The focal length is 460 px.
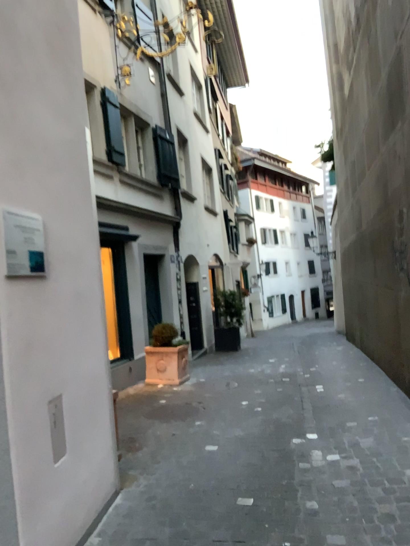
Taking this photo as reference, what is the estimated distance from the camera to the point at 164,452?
374cm

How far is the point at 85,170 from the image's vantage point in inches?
120

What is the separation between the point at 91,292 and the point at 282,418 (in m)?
2.62

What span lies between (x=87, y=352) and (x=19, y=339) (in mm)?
794

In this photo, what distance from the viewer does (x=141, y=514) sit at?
2.74 m

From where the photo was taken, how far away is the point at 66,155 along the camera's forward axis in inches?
108

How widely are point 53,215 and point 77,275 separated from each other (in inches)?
17.0

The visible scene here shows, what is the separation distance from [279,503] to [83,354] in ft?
4.90

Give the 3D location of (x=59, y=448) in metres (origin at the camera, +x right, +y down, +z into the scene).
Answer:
(-0.72, 0.91, 2.29)

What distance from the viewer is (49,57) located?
2.60 meters

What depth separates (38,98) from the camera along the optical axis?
2.40m

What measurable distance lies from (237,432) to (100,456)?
5.37ft

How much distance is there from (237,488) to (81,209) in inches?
82.1

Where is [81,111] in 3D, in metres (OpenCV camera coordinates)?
(-0.81, -1.02, 3.00)

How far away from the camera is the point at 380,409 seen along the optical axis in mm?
4672

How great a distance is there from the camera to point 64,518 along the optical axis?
225 centimetres

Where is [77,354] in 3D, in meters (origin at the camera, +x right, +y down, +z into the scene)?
(-0.73, 0.50, 2.62)

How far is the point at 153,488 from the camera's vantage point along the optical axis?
3.09 meters
